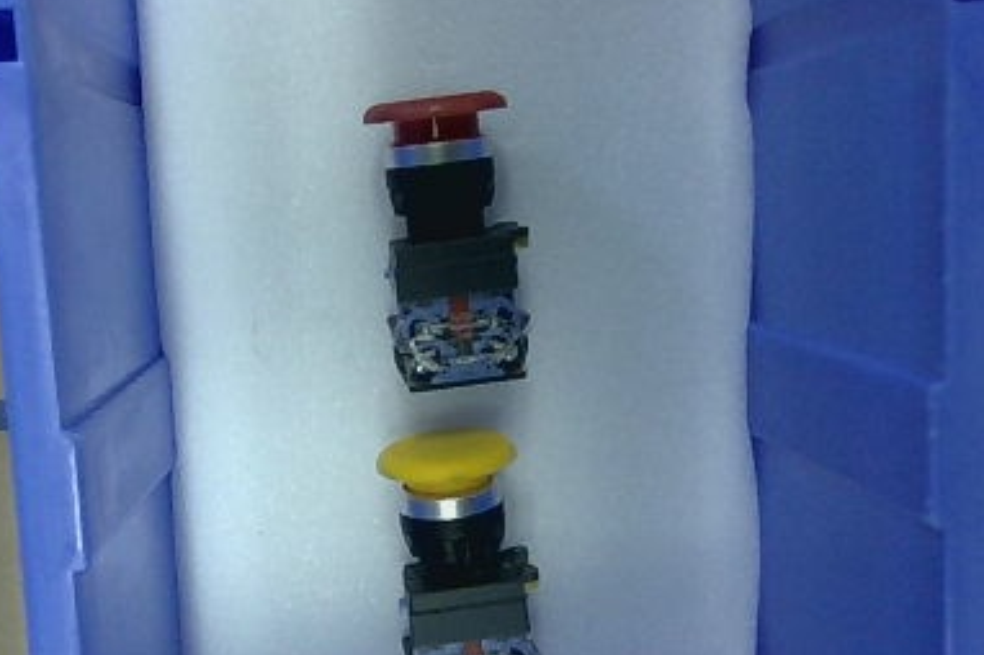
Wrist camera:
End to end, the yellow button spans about 3.6 cm.
